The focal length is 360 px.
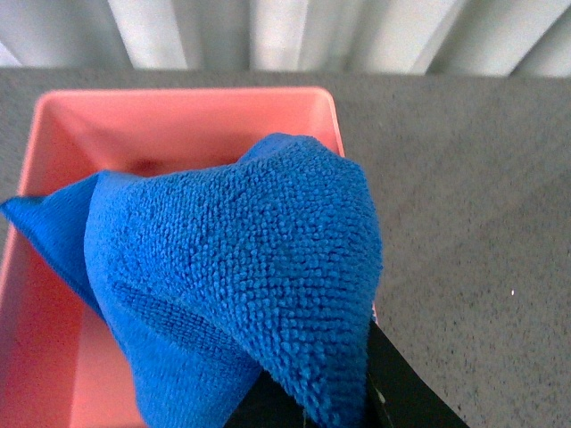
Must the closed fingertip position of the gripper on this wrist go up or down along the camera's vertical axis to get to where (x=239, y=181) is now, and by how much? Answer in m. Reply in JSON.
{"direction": "up", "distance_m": 0.031}

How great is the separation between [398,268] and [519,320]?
5.14 inches

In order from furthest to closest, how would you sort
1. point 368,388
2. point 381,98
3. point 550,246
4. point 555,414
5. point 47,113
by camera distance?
point 381,98 → point 550,246 → point 555,414 → point 47,113 → point 368,388

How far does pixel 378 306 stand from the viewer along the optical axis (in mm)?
346

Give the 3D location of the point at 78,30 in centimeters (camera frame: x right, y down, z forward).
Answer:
(-22.5, -20.4, 38.3)

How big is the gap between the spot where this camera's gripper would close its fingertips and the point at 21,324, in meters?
0.232

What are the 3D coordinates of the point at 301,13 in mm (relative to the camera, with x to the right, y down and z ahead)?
(16, -205, 352)

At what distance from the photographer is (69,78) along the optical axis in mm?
420

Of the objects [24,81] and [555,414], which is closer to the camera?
[555,414]

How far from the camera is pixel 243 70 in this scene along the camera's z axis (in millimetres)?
445

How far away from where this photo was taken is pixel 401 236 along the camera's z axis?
37.8cm

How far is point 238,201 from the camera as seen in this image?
0.082 m

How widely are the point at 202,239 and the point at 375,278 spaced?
39 millimetres

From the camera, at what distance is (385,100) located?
1.467ft

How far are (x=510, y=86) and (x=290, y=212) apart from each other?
535 millimetres

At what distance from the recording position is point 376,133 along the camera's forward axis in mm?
427

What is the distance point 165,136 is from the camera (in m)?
0.318

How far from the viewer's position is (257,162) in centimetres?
9.0

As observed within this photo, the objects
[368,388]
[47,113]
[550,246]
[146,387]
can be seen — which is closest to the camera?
[368,388]

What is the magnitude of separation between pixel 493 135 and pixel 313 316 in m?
0.472

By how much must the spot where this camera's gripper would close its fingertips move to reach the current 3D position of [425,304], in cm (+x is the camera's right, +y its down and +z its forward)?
(13.1, 6.3, 25.0)

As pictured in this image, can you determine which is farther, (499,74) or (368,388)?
(499,74)

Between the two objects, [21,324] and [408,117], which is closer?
[21,324]

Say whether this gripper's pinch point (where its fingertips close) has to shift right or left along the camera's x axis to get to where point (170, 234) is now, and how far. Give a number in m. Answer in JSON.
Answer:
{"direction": "left", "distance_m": 0.035}

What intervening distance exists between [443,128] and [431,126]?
1.6 cm

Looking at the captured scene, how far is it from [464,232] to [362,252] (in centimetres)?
35.8

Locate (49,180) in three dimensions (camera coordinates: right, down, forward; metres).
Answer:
(-0.184, -0.029, 0.274)
